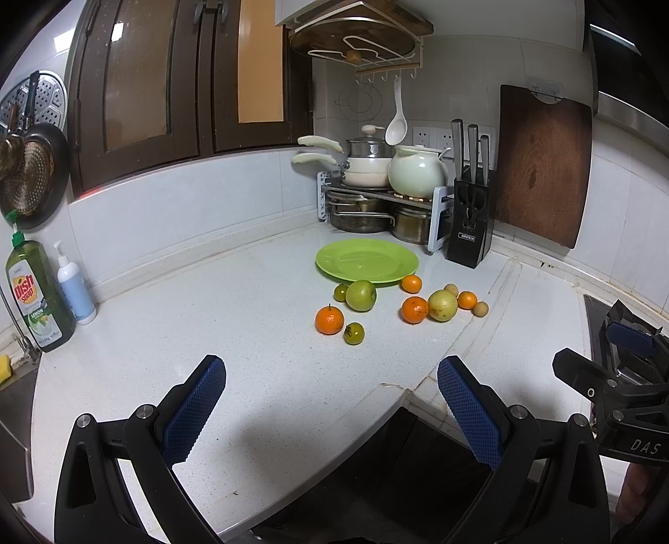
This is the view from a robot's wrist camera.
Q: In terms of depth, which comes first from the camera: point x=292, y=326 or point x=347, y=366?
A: point x=347, y=366
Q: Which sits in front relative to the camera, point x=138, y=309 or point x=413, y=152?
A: point x=138, y=309
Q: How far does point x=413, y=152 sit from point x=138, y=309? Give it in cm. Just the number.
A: 69.9
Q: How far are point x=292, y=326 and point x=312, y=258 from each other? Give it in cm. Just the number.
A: 24.1
